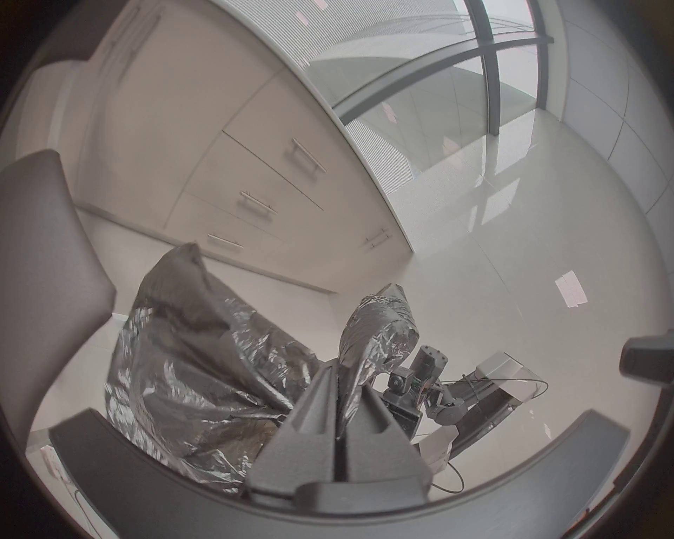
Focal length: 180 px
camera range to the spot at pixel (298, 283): 126.7 centimeters
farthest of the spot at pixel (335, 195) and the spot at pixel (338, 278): The spot at pixel (338, 278)
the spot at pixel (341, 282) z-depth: 132.4 centimeters
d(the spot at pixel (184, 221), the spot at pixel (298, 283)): 84.4 centimeters
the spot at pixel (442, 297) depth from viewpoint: 105.2 centimeters
